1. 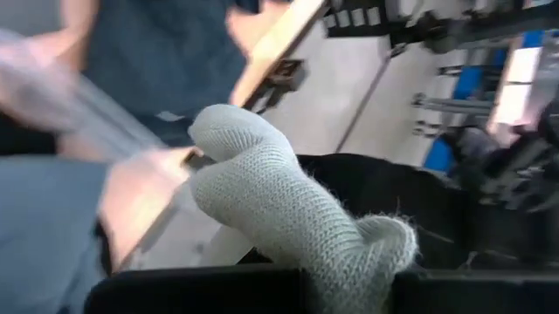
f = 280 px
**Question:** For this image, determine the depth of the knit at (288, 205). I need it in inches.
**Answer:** 2.8 inches

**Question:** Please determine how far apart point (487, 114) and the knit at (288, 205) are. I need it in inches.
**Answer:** 179.5 inches

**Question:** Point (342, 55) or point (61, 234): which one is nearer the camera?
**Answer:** Point (61, 234)

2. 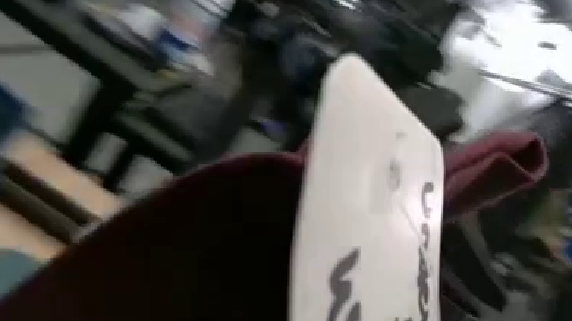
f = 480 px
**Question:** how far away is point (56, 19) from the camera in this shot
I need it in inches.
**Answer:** 38.9 inches

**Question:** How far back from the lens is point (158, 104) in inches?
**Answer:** 42.5 inches

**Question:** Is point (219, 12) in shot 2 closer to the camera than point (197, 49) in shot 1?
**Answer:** No

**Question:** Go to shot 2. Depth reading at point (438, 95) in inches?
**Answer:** 12.1 inches

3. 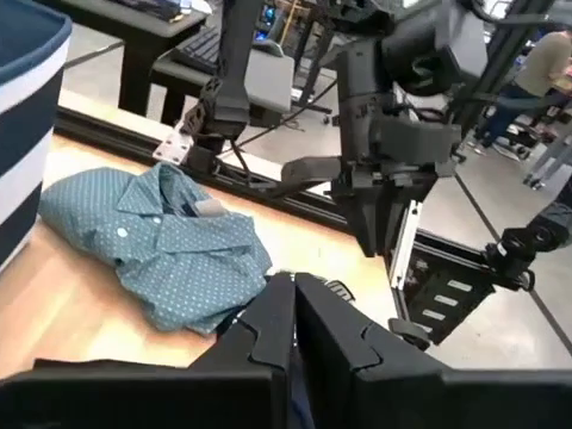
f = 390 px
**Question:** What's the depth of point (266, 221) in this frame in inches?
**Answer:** 26.4 inches

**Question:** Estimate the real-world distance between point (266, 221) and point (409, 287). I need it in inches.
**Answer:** 13.4 inches

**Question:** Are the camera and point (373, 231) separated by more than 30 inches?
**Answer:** No

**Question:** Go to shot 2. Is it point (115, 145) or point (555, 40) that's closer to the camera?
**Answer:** Point (115, 145)

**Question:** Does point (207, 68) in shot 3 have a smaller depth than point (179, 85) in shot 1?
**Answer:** No

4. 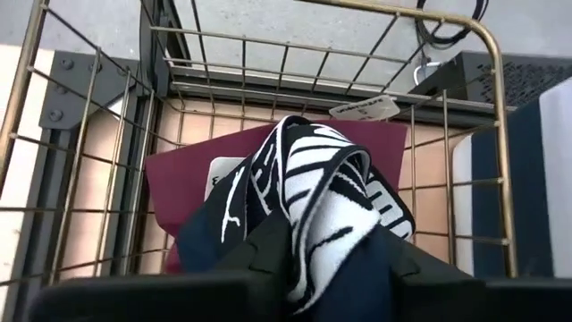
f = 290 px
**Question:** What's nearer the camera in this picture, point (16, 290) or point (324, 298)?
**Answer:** Point (324, 298)

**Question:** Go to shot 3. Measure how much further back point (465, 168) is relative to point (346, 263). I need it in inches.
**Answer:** 154.8 inches

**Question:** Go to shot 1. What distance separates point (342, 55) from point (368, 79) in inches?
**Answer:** 24.5 inches

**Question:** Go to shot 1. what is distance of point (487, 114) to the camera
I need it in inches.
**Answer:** 145.1 inches

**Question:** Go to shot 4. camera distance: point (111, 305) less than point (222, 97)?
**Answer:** Yes

